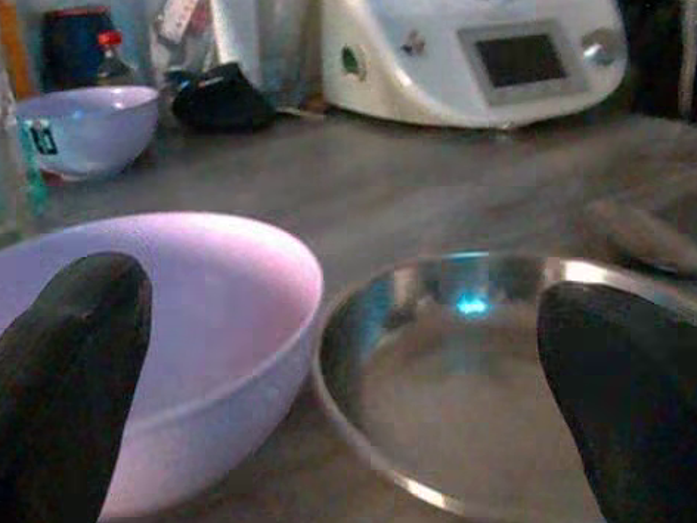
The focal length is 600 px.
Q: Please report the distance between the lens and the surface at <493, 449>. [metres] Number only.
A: 0.209
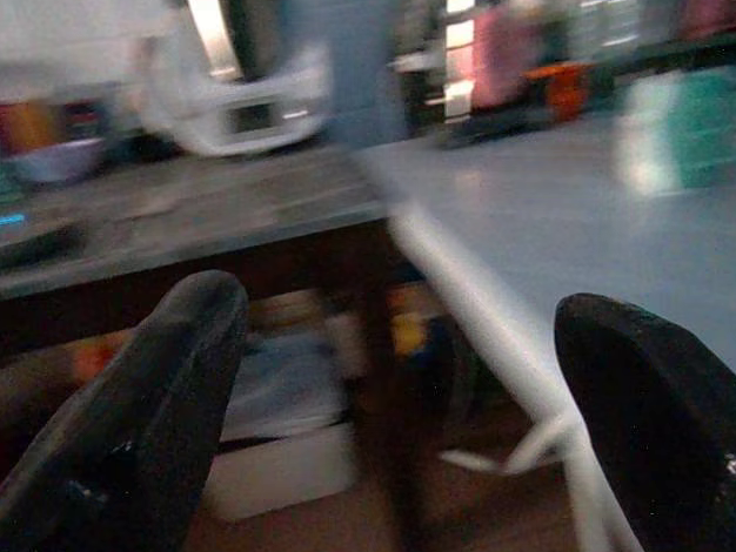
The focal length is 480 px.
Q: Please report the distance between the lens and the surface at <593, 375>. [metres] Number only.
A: 0.088
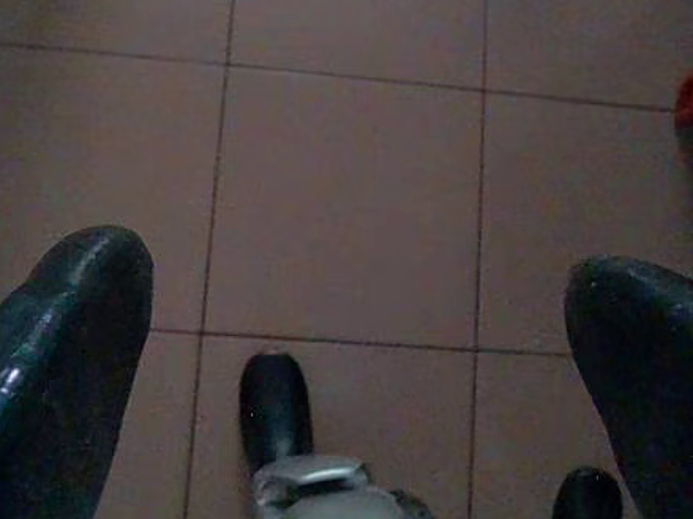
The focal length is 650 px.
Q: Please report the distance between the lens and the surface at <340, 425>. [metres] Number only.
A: 0.676
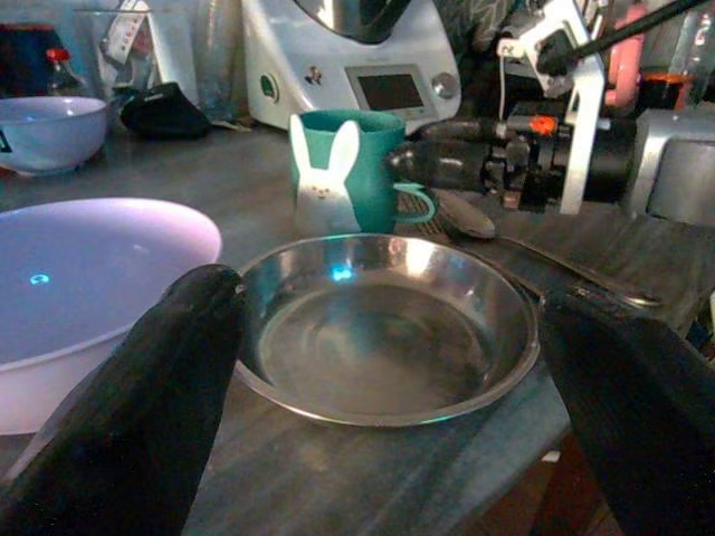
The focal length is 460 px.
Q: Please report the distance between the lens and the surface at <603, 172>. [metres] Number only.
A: 0.242
